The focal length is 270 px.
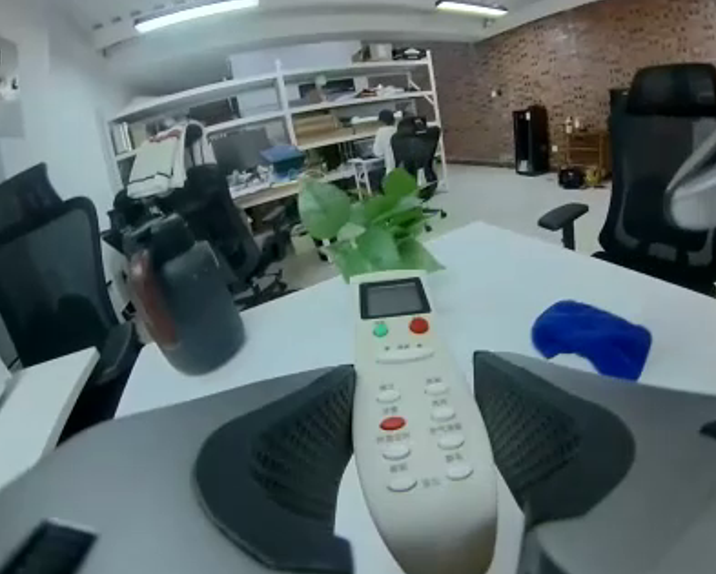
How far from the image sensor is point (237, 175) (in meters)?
2.362

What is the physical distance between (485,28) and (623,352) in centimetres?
553.5

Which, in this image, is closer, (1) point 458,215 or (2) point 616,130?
(2) point 616,130

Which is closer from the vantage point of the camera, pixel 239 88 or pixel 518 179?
pixel 239 88

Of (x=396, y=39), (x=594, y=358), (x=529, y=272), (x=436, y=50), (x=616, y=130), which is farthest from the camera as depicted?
(x=436, y=50)

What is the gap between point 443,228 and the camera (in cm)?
253.1

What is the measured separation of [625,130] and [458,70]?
520.7cm

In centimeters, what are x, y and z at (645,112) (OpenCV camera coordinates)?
(98.0, -55.2, 49.1)

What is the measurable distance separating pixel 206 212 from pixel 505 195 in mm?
3181

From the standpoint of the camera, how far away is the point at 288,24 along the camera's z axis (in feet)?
8.068

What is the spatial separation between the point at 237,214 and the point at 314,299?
3.530ft

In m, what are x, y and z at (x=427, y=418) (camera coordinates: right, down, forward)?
(0.022, 0.045, 0.091)

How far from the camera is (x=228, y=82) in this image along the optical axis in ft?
7.422

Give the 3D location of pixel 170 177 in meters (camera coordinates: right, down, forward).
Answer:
(-0.821, -0.417, 1.034)

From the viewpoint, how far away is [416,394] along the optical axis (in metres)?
0.098

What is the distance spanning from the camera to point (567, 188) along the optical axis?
273.3 centimetres

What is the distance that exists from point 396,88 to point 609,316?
3.658m

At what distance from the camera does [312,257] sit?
8.539ft

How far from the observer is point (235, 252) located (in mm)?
1452

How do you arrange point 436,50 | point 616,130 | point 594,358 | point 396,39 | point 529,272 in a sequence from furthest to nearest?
1. point 436,50
2. point 396,39
3. point 616,130
4. point 529,272
5. point 594,358

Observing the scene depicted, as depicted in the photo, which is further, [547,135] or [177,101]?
[547,135]

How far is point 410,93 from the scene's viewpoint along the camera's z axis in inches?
111.77

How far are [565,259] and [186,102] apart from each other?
3.661 metres
